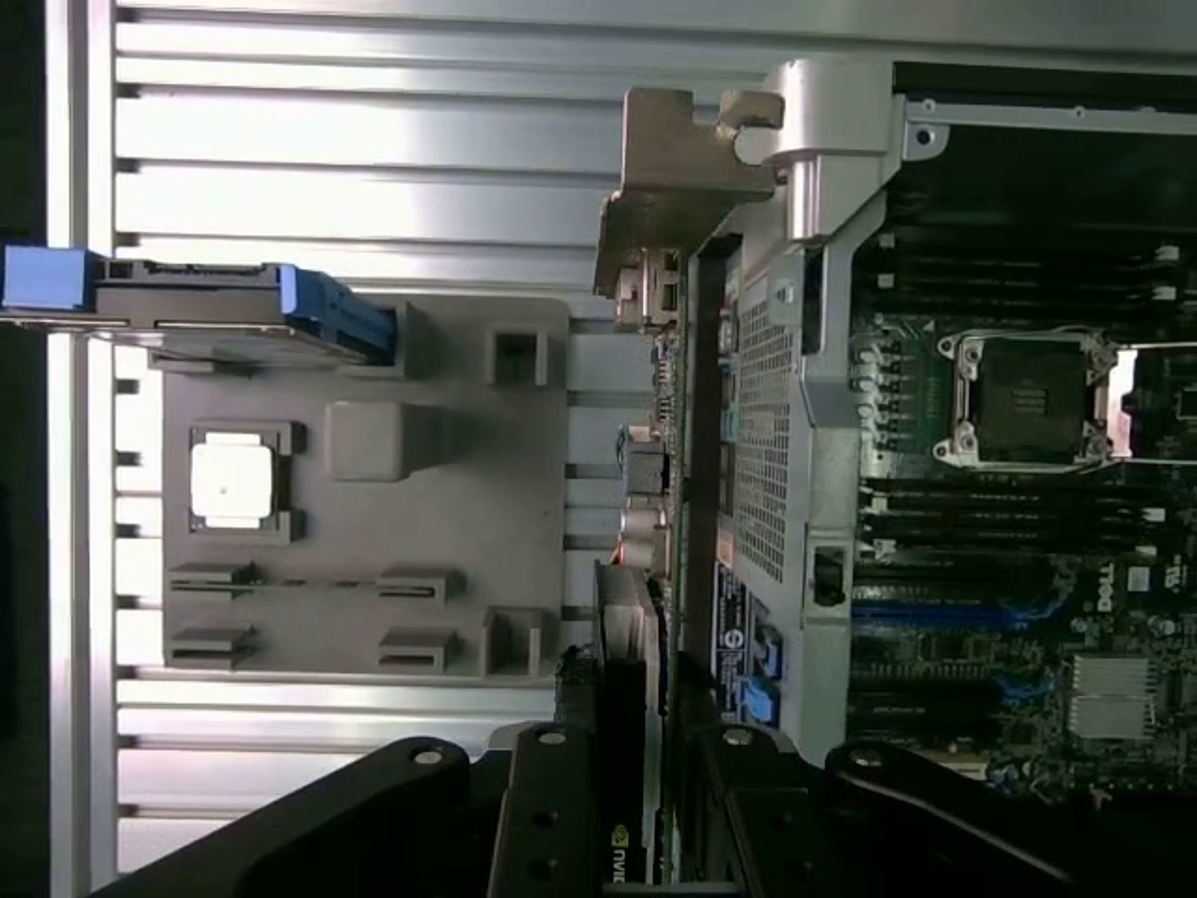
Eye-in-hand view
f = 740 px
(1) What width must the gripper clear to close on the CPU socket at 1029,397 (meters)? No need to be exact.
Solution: 0.08 meters
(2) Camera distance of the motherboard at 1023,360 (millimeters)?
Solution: 387 millimeters
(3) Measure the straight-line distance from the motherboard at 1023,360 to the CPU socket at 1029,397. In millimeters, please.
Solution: 20 millimeters
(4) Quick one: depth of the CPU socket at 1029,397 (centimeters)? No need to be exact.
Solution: 39 centimeters
